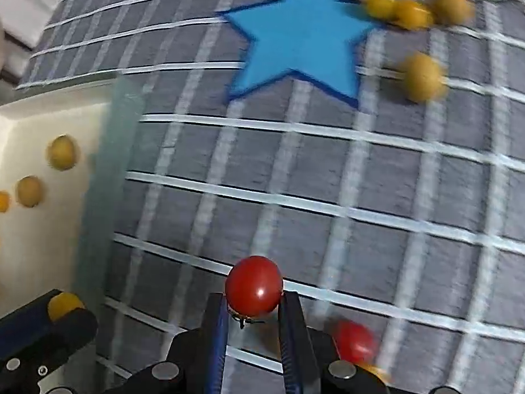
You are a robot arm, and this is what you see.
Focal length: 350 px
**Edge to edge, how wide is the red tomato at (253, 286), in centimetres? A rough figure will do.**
2 cm

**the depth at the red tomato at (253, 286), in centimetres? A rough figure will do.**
12 cm

